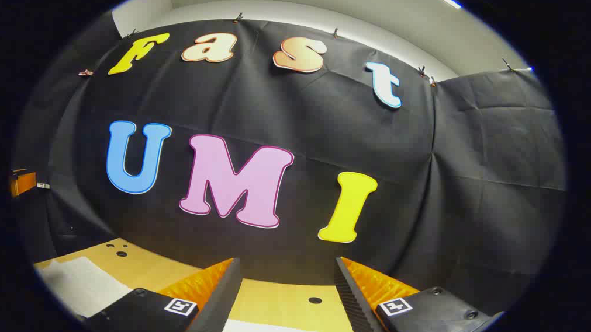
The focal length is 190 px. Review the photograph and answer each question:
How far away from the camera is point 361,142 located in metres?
0.726

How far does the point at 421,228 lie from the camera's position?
70.2 centimetres

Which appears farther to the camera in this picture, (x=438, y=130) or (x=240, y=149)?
(x=438, y=130)

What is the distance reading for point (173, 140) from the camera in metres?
0.588

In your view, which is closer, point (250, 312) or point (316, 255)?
point (250, 312)

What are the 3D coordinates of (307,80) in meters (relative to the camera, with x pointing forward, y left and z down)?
(0.696, -0.053, -0.397)

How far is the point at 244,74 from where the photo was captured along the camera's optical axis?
25.18 inches

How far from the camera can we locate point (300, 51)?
71.4 centimetres

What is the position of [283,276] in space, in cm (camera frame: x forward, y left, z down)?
(69.2, 4.7, 54.7)

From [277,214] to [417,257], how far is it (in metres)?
0.707

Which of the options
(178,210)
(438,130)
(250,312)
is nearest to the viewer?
(250,312)

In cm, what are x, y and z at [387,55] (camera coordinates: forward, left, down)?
(82.7, -54.3, -75.7)

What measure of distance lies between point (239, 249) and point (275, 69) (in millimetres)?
843

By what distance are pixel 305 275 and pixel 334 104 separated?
2.758 feet

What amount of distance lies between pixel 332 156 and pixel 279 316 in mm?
698

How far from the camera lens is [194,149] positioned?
605 mm

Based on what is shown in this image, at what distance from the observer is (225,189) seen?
62.4 centimetres

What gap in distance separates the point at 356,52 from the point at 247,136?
77.0 cm

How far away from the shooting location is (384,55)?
0.823 metres

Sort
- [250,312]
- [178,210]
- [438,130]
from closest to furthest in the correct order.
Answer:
[250,312], [178,210], [438,130]

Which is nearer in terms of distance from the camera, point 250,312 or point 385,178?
point 250,312

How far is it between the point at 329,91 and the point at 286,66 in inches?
8.66

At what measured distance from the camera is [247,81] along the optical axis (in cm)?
64.2
